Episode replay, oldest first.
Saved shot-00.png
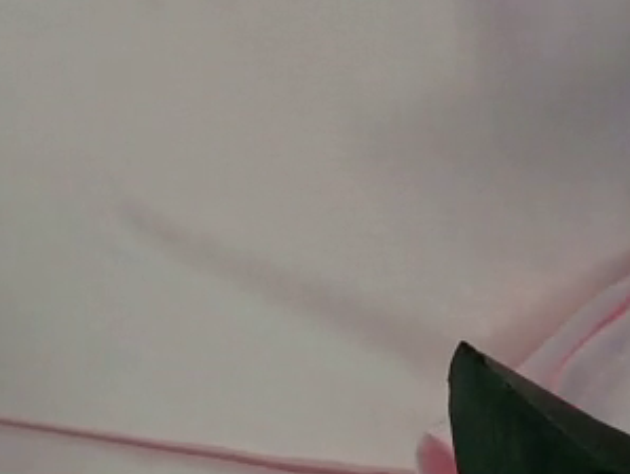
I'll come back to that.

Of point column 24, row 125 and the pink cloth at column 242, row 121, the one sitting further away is point column 24, row 125.
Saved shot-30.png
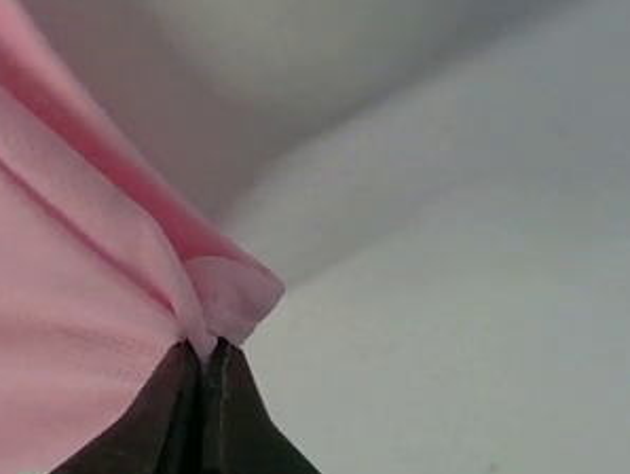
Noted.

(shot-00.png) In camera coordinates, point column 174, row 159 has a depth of 26.2 cm.
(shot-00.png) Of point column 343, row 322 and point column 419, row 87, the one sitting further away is point column 343, row 322.
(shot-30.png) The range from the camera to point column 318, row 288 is 19.9 cm.
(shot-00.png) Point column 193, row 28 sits 23.8 cm from the camera.
